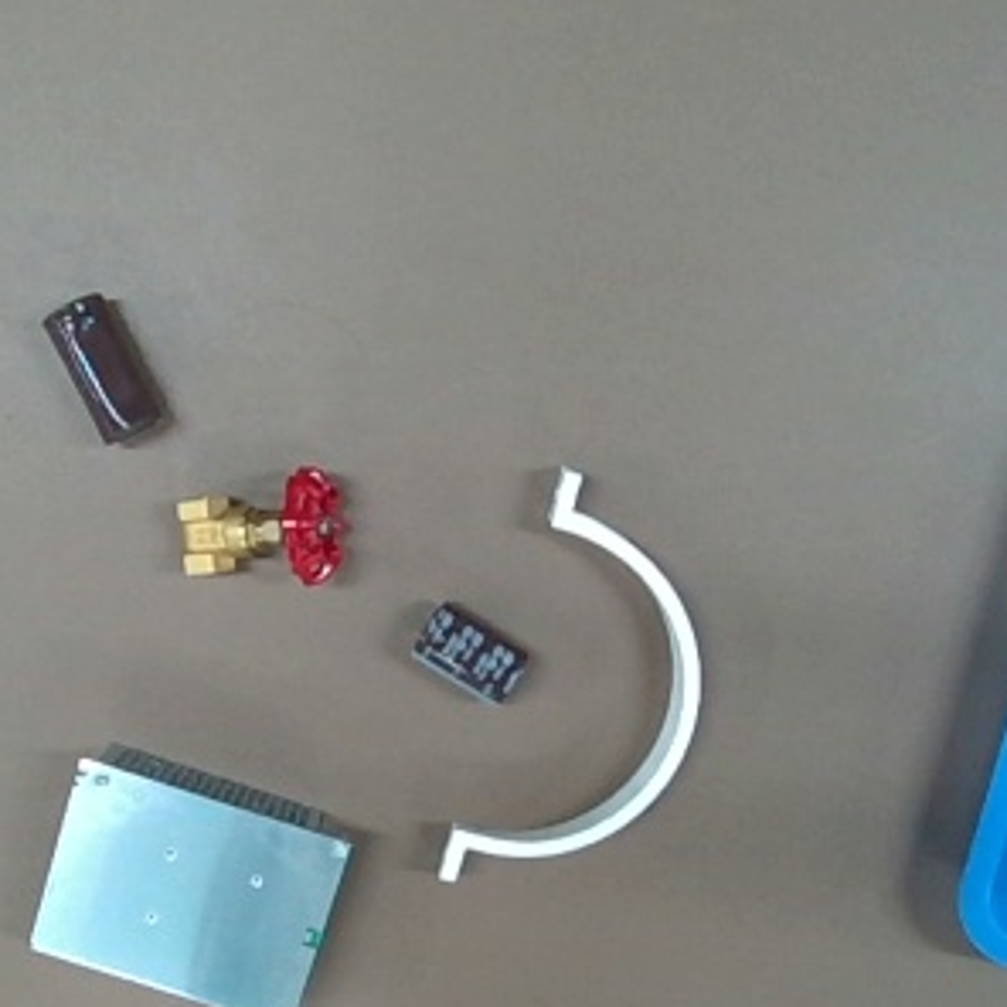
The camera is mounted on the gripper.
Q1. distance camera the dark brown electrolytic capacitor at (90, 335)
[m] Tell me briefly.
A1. Along the camera's viewing axis, the dark brown electrolytic capacitor at (90, 335) is 0.582 m out.

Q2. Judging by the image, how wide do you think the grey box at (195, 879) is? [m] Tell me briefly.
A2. The span of the grey box at (195, 879) from edge to edge is 0.129 m.

